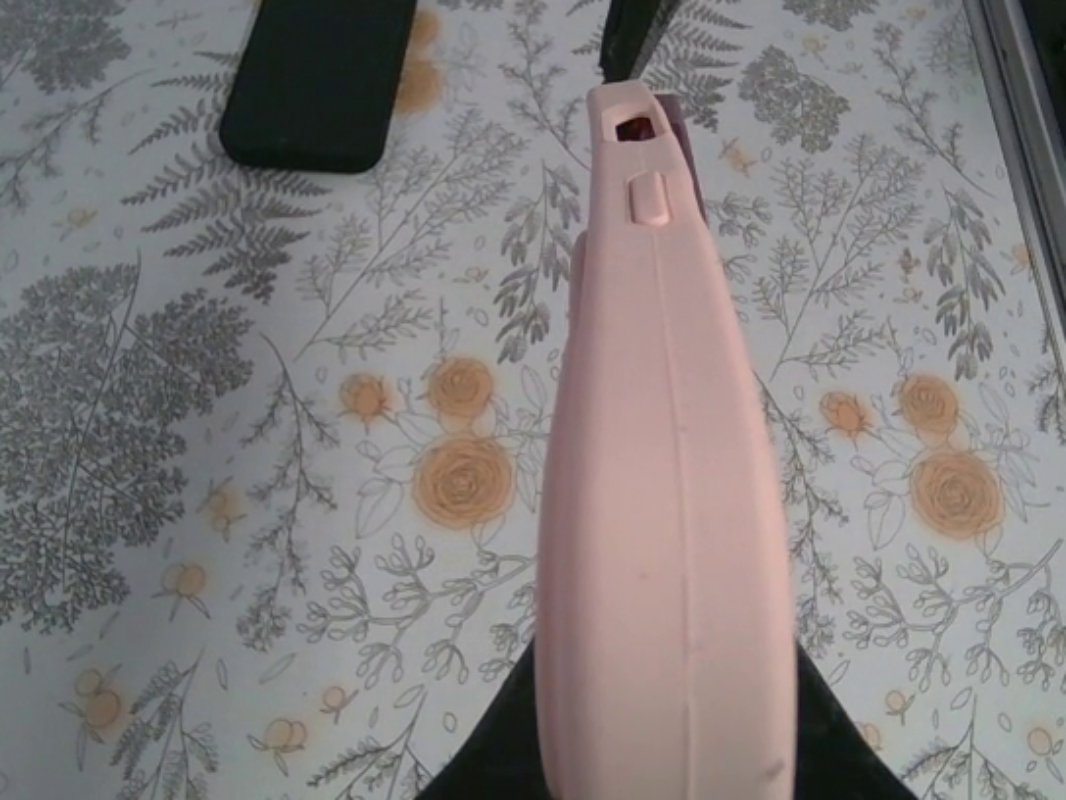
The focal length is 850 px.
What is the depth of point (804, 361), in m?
0.38
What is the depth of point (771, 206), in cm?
41.8
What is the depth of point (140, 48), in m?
0.43
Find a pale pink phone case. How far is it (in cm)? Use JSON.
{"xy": [665, 604], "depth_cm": 5.5}
